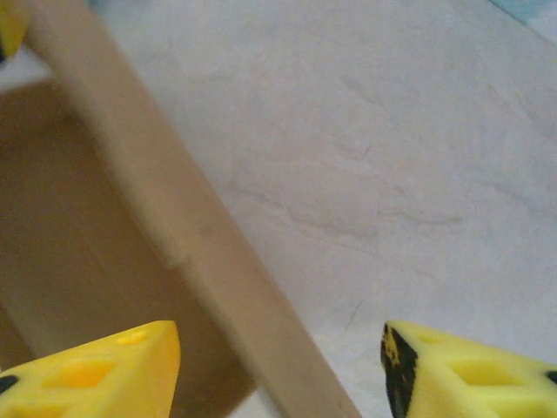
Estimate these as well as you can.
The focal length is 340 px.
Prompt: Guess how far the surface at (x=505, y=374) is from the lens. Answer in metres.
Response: 0.066 metres

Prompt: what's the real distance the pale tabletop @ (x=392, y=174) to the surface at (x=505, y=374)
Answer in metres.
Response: 0.306 metres

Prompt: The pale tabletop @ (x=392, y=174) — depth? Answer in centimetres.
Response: 35.4 centimetres

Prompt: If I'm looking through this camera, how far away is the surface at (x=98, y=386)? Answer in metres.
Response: 0.061 metres

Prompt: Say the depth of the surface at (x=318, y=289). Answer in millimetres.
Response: 332 millimetres

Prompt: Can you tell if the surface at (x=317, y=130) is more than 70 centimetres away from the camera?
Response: no

